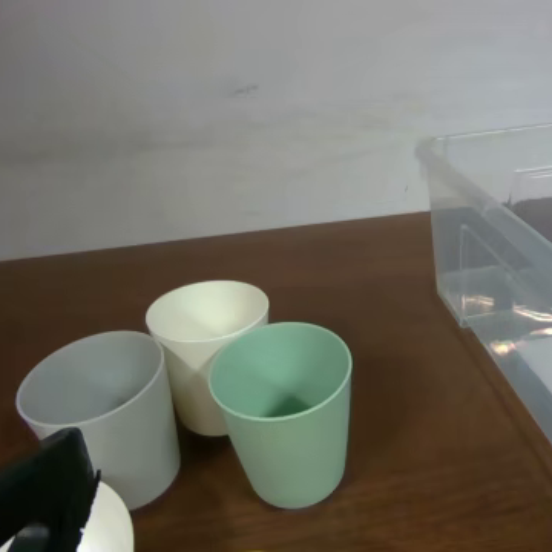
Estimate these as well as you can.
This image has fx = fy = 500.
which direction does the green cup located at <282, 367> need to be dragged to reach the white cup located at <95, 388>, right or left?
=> left
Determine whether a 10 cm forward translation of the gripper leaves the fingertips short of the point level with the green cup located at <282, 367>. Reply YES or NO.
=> YES
